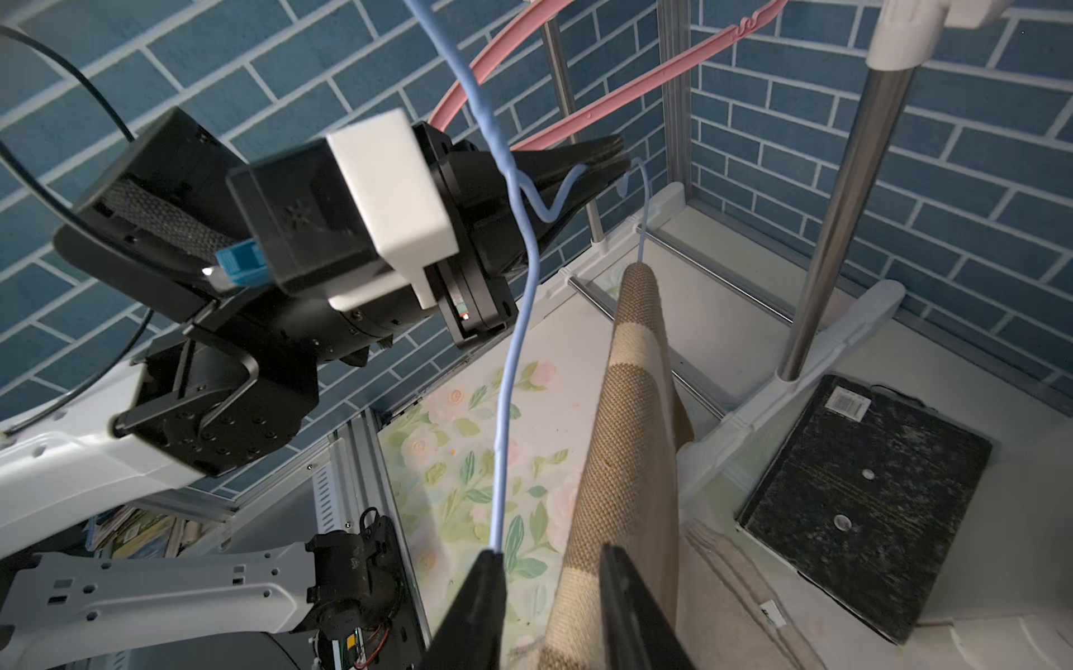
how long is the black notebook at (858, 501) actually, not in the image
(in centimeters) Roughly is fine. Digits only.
23
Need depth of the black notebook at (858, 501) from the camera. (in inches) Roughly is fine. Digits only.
16
